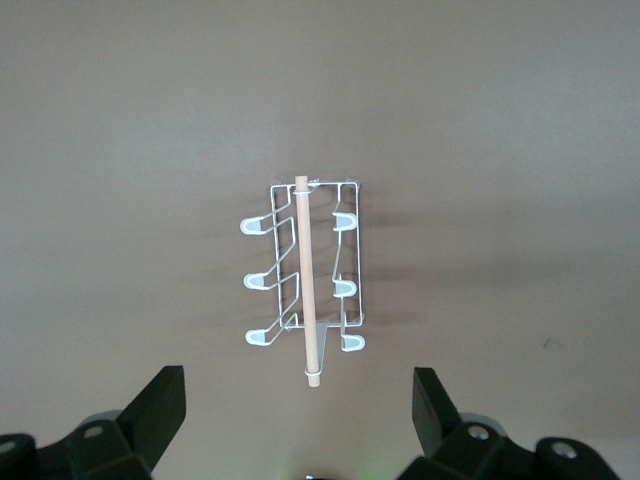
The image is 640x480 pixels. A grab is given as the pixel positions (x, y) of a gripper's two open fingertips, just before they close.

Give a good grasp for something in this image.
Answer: [[344, 201], [347, 234]]

